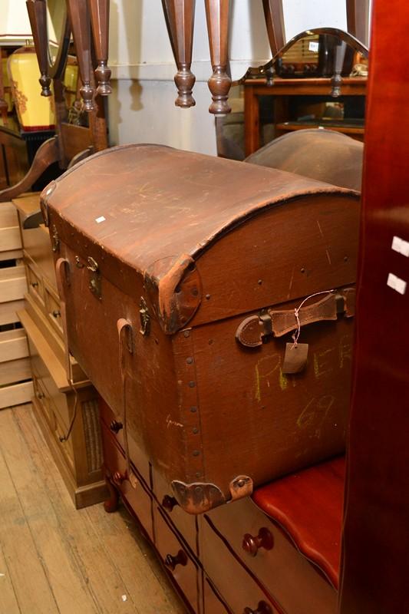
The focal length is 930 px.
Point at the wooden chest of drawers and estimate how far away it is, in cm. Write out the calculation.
Location: (53, 369)
Endpoints: (21, 199), (85, 505)
Apparent span = sqrt((85 - 21)^2 + (505 - 199)^2) = 313 px
Actual span ≈ 101.6 cm
Depth = focal length * actual span / apparent span = 930 * 101.6 / 313 = 301.9 cm
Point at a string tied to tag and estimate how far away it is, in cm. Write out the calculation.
Location: (297, 315)
Endpoints: (291, 348), (322, 290)
Apparent span = sqrt((322 - 291)^2 + (348 - 290)^2) = 66 px
Actual span ≈ 12.3 cm
Depth = focal length * actual span / apparent span = 930 * 12.3 / 66 = 173.3 cm
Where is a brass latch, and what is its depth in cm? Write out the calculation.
Location: (94, 278)
Endpoints: (90, 255), (100, 300)
Apparent span = sqrt((100 - 90)^2 + (300 - 255)^2) = 46 px
Actual span ≈ 9.5 cm
Depth = focal length * actual span / apparent span = 930 * 9.5 / 46 = 192.1 cm
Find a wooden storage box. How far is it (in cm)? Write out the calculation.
Location: (210, 311)
Endpoints: (130, 148), (284, 473)
Apparent span = sqrt((284 - 130)^2 + (473 - 148)^2) = 360 px
Actual span ≈ 66.8 cm
Depth = focal length * actual span / apparent span = 930 * 66.8 / 360 = 172.6 cm
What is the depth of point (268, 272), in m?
1.67
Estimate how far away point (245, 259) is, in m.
1.64
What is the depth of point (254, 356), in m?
1.70
